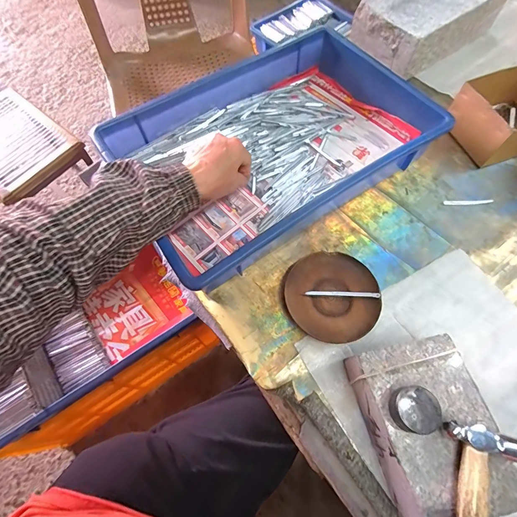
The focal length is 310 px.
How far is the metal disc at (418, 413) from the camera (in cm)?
28.0
